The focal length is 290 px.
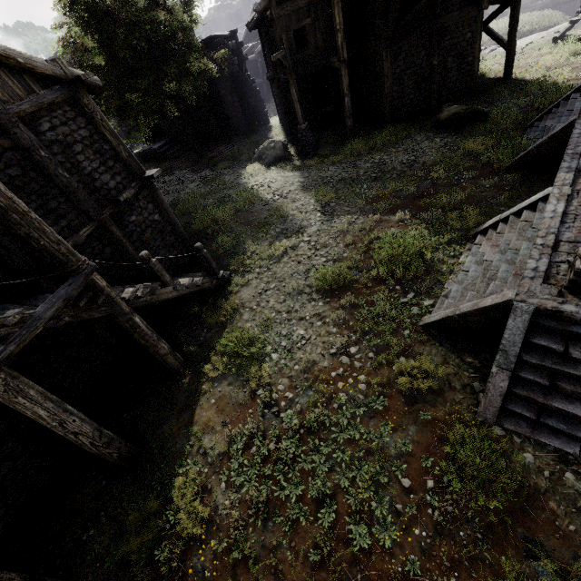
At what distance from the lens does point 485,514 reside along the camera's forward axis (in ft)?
14.8

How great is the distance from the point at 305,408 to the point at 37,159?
8.90 meters

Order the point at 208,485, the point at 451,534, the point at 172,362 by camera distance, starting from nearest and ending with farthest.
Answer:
the point at 451,534
the point at 208,485
the point at 172,362

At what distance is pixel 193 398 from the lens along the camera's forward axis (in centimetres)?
760

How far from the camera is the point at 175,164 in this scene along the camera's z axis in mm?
22969

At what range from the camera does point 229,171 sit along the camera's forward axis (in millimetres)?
18469

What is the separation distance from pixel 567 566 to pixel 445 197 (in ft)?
31.8

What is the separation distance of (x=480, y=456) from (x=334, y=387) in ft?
9.51

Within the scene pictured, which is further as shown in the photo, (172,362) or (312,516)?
(172,362)

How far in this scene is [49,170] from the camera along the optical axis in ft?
24.4

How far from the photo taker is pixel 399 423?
18.9 ft

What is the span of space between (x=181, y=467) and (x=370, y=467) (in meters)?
4.08

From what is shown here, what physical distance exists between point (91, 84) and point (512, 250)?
482 inches

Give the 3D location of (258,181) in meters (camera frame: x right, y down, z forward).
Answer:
(-1.77, -6.00, 15.92)

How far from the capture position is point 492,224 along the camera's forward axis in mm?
8102

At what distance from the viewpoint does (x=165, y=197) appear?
57.6 ft

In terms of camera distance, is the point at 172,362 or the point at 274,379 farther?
the point at 172,362

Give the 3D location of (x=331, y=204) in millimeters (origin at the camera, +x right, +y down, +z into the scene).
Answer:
(1795, -3728, 12625)

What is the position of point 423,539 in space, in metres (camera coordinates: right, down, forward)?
(2.07, 3.87, 4.52)

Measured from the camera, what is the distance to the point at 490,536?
14.2ft

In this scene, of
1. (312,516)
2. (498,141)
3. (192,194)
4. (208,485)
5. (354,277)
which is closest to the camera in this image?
(312,516)

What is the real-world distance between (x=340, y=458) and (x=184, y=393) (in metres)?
4.41

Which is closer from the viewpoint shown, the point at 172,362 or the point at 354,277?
the point at 172,362
